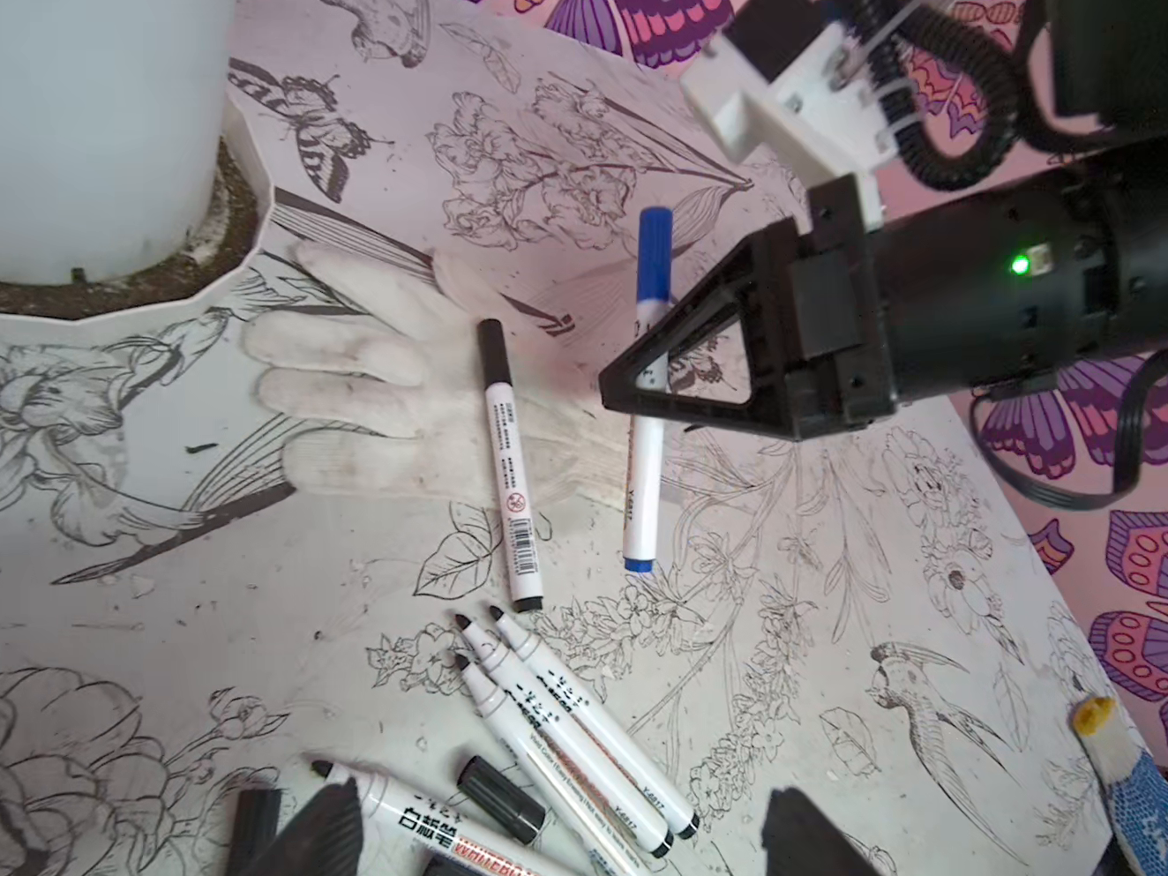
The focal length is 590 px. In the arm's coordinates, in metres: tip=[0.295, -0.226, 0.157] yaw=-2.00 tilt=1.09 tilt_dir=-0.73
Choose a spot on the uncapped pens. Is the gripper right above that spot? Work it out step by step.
Uncapped pens: pixel (576, 752)
Spot straight below the gripper: (357, 847)
Gap right in the picture: about 0.081 m
Gap up in the picture: about 0.033 m
Picture right, in the arm's axes = (cos(yaw), sin(yaw)) = (cos(-2.00), sin(-2.00)) = (-0.416, -0.909)
Picture up, in the arm's axes = (-sin(yaw), cos(yaw)) = (0.909, -0.416)
Move = gap right * picture right + gap up * picture up = 0.081 * (-0.416, -0.909) + 0.033 * (0.909, -0.416) = (-0.004, -0.087) m
New position = tip + move = (0.295, -0.226) + (-0.004, -0.087) = (0.291, -0.313) m
Distance to move = sqrt((-0.004)^2 + (-0.087)^2) = 0.087 m
Lined up (within 0.02 m)? 0.087 >= 0.02, so no
